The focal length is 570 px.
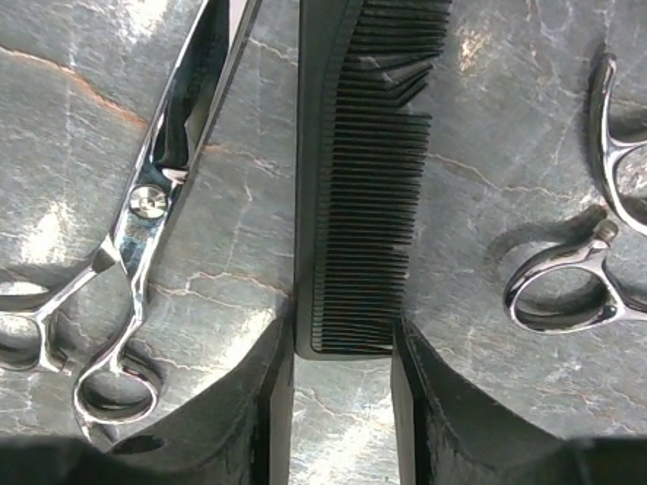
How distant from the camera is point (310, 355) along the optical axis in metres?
0.156

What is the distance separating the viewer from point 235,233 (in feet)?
0.447

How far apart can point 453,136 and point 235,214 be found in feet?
0.170

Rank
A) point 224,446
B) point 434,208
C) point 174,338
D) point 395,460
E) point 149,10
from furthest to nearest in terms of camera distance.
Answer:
point 395,460
point 174,338
point 434,208
point 149,10
point 224,446

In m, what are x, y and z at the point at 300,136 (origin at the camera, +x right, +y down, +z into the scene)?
(-0.005, -0.022, 0.121)

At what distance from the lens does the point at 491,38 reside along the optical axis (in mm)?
108

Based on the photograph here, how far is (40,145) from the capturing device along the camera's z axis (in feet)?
0.414

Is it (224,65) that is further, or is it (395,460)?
(395,460)

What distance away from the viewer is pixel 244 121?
12.0 centimetres

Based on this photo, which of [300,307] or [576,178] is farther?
[300,307]

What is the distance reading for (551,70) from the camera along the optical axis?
0.111 m

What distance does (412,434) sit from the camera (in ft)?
0.303

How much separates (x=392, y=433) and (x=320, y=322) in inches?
2.02

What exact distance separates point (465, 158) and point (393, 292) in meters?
0.039

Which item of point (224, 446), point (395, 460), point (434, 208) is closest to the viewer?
point (224, 446)

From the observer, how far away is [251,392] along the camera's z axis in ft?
0.312

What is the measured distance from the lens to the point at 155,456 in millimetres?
66

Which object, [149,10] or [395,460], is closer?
[149,10]

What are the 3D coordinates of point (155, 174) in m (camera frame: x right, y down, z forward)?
(-0.037, -0.015, 0.128)

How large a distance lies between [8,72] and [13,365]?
85 mm

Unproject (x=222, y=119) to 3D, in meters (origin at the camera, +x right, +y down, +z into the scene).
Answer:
(-0.021, -0.026, 0.120)

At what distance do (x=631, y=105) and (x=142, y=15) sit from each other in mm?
98

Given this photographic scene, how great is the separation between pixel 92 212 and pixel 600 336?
0.434 feet
